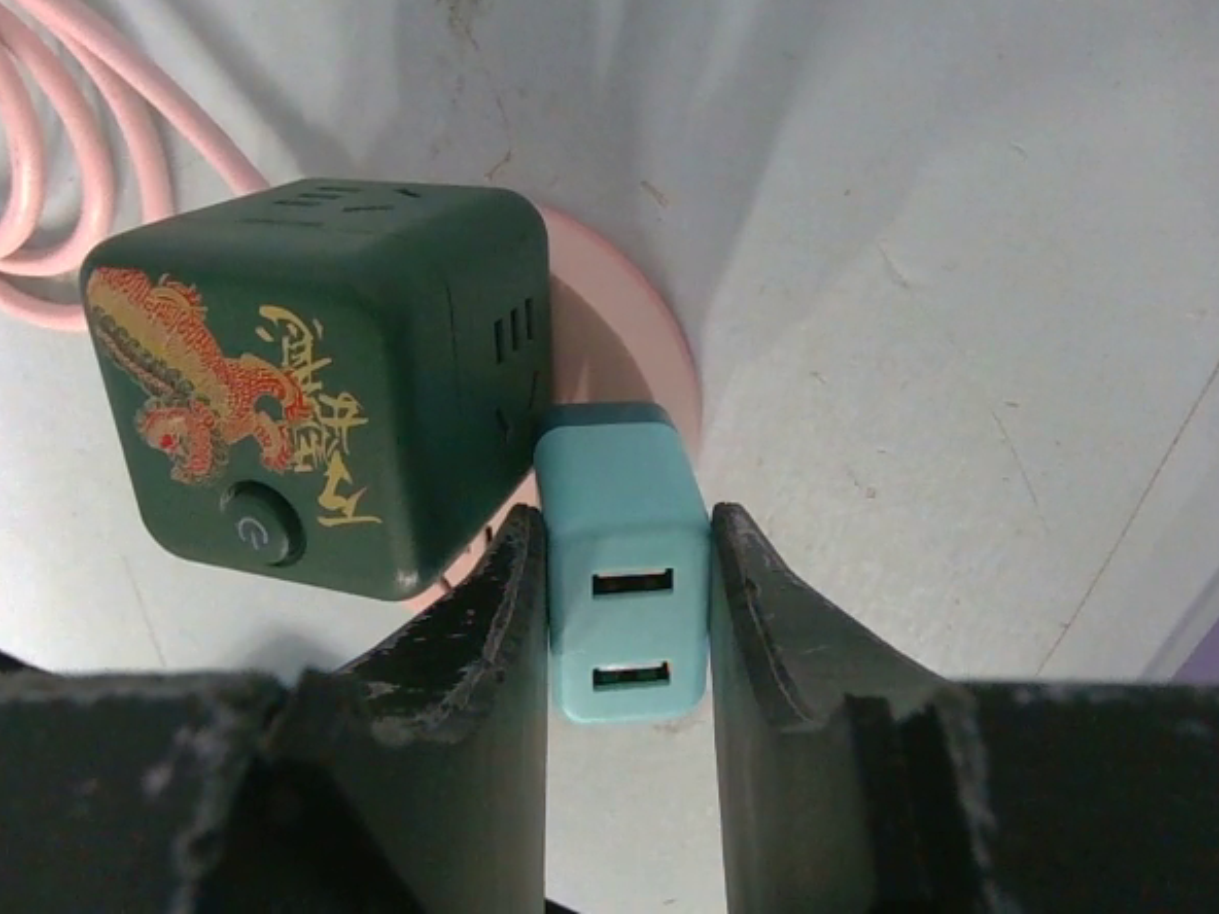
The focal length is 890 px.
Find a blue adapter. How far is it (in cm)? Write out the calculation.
Location: (622, 503)
Opposite edges: (616, 404), (638, 718)
Span in the image = √((638 - 616)² + (718 - 404)²) = 315 px
Physical span ≈ 5.3 cm
Depth = focal length × physical span / span in the image = 890 × 5.3 / 315 = 15.0 cm
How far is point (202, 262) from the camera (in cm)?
12.3
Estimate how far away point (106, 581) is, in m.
0.294
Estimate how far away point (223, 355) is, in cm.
12.6
